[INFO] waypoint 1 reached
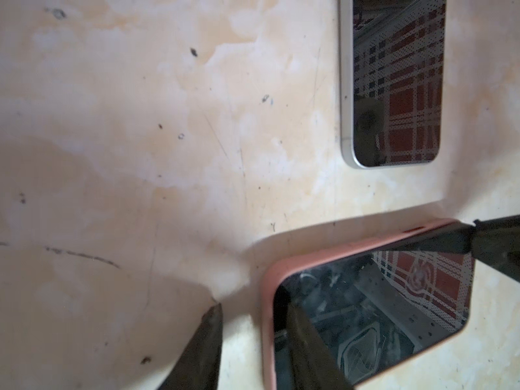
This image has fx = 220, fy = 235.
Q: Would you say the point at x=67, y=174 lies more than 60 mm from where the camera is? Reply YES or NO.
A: YES.
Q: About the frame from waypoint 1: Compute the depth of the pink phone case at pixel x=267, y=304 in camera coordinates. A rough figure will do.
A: 101 mm.
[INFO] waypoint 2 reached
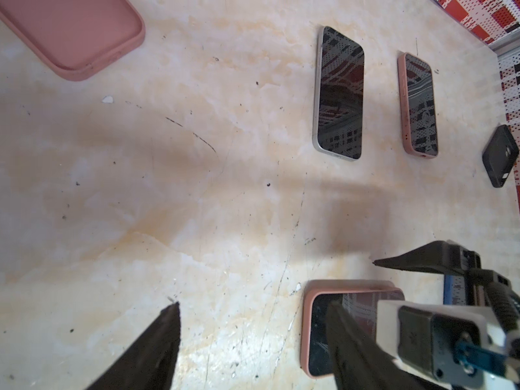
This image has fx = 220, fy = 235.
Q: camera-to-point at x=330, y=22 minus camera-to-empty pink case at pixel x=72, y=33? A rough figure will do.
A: 133 mm.
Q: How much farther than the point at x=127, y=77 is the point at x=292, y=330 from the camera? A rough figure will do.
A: 44 mm.
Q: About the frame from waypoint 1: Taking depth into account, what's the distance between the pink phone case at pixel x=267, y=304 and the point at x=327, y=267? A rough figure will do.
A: 33 mm.
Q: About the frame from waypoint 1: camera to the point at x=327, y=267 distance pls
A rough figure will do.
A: 107 mm.
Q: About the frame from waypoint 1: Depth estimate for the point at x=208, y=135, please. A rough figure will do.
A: 91 mm.
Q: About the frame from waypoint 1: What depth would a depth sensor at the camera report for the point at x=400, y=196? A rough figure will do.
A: 139 mm.
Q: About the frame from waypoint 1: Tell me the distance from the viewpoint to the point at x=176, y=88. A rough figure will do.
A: 86 mm.
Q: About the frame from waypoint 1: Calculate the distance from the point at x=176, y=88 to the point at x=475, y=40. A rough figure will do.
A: 208 mm.
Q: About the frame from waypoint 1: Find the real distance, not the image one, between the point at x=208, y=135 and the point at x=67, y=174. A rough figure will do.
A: 51 mm.
